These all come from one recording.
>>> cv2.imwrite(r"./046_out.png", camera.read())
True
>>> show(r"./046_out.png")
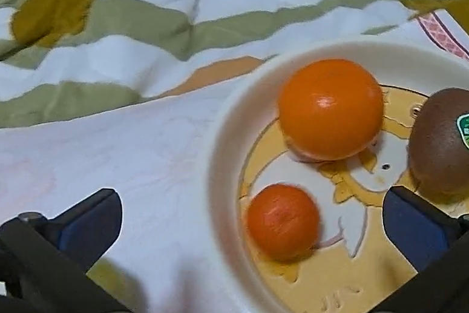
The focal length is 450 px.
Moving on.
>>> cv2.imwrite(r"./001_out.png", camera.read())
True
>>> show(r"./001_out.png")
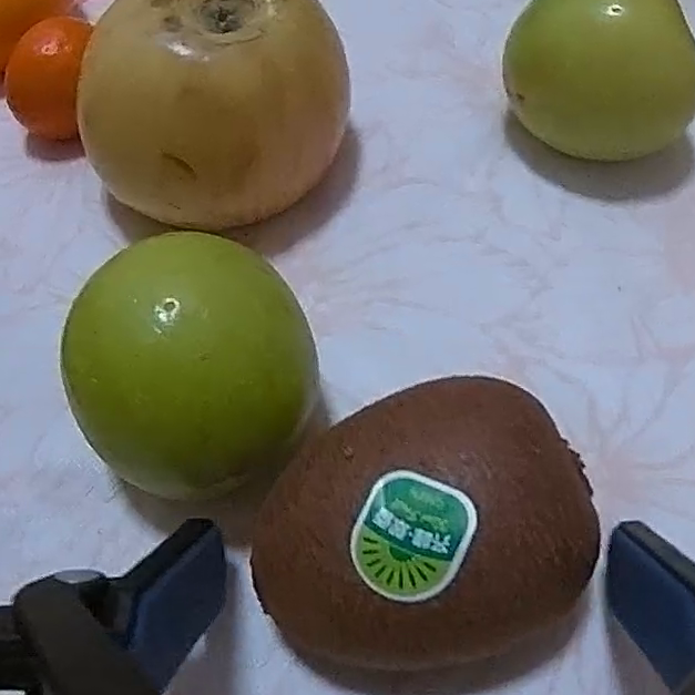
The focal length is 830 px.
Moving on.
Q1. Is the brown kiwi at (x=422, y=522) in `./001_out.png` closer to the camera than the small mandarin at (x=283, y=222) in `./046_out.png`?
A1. Yes

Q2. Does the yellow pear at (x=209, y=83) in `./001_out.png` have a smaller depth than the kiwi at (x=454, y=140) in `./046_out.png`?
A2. Yes

